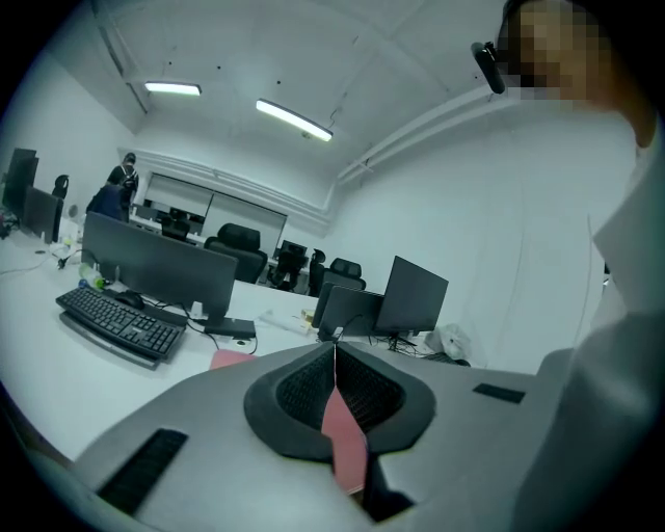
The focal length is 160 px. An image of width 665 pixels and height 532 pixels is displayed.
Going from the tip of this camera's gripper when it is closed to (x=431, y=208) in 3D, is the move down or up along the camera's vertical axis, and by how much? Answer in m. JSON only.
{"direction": "up", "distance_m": 0.657}

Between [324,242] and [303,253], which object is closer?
[303,253]

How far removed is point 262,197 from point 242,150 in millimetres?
1084

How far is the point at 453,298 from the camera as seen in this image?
1.076m

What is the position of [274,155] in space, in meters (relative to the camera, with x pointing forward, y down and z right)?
(2.747, -2.273, -1.213)

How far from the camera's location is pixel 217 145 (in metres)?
2.263

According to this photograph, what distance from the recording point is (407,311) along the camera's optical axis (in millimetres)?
771

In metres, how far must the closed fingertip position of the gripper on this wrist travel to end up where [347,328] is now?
0.696

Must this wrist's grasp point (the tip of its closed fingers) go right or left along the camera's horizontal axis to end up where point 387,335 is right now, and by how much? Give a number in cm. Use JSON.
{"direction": "right", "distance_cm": 32.0}

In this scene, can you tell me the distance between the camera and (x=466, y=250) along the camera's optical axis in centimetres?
106.8

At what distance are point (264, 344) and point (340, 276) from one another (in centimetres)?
130.0

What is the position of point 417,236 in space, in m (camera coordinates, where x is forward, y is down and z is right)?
(1.557, -0.312, 0.893)

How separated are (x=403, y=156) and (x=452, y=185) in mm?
1171

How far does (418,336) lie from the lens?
41.61 inches

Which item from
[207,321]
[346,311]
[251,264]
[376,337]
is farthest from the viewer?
[251,264]

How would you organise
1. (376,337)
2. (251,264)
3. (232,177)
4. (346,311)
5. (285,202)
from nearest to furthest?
(346,311) → (376,337) → (251,264) → (232,177) → (285,202)

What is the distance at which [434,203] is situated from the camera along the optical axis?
4.698 feet

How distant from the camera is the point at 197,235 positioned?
2675mm

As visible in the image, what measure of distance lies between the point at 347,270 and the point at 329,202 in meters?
2.015

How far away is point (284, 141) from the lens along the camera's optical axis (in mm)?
2732

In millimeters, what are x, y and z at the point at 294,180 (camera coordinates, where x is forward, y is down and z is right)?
(3009, -1785, -819)

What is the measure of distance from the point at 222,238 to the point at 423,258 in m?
1.792

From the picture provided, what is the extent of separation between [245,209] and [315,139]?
2.065 m

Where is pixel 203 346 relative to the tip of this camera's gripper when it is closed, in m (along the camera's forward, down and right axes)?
(0.249, 0.189, -0.397)

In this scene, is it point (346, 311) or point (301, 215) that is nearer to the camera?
point (346, 311)

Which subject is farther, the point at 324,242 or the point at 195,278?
the point at 324,242

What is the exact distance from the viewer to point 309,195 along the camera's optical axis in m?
3.183
